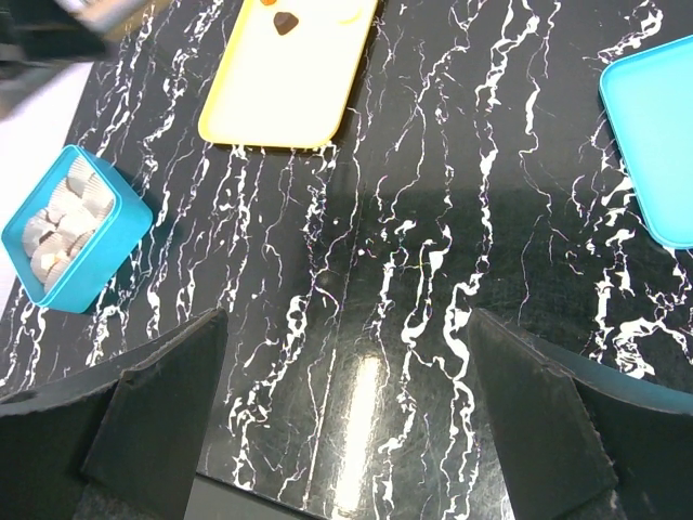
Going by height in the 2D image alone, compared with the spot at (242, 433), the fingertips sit higher.
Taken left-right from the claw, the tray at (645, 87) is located 0.27 metres right.
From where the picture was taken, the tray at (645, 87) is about 0.38 metres away.
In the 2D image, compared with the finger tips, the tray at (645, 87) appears higher.
